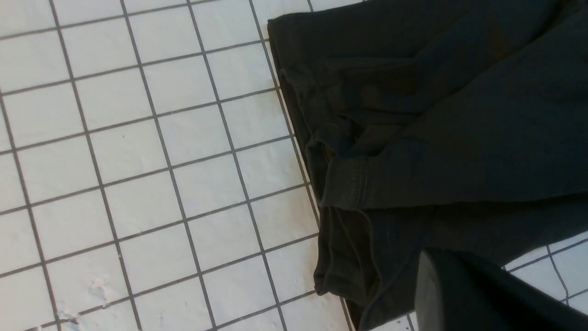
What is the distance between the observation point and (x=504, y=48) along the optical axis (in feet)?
1.124

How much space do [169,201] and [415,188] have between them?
17.0 cm

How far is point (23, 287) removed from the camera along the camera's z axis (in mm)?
271

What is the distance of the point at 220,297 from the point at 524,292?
0.812ft

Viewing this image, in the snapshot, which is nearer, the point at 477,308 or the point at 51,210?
the point at 477,308

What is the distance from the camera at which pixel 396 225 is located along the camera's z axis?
282mm

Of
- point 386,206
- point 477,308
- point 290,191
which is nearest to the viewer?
point 477,308

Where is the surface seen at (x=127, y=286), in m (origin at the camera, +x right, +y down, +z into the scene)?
(-0.115, 0.079, 0.284)

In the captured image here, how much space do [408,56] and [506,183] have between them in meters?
0.122

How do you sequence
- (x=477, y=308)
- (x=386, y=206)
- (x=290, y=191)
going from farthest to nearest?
(x=290, y=191) > (x=386, y=206) > (x=477, y=308)

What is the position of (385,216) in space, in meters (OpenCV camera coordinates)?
(0.060, 0.031, 0.279)

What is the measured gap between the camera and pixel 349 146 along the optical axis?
0.982 feet

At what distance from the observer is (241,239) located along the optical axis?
0.998 ft

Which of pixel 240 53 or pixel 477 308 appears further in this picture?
pixel 240 53

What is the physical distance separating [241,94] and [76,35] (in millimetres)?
123

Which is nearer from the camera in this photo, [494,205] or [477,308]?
[477,308]

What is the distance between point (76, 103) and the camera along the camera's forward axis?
0.292 metres

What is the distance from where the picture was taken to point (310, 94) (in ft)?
0.991

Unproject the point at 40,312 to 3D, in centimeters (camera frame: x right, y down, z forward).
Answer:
(-16.7, 9.3, 27.2)

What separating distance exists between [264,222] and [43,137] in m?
0.163

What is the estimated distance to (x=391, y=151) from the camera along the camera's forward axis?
0.890ft

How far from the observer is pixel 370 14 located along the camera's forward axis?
0.336 m

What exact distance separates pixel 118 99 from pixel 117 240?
0.328 ft
